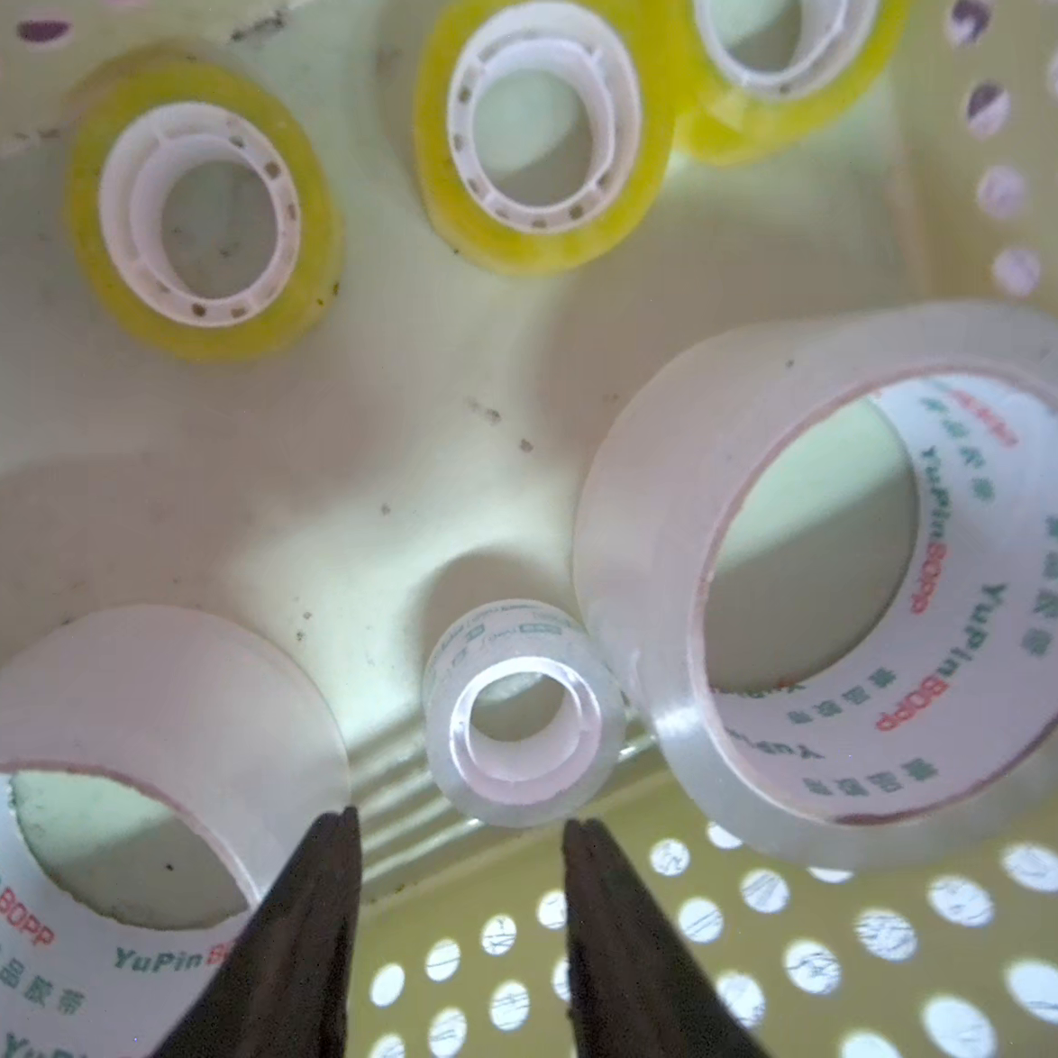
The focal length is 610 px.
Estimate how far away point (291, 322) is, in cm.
11.8
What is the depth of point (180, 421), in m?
0.130
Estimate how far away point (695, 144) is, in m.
0.118
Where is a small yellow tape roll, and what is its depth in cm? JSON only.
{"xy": [170, 117], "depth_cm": 10.9}
